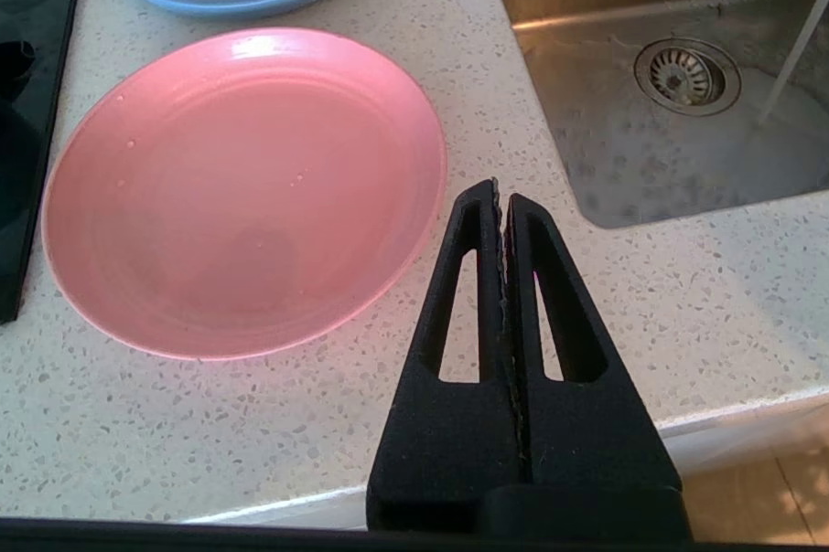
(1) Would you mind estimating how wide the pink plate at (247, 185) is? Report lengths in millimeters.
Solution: 197
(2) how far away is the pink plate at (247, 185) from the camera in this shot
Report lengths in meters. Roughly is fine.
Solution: 0.32
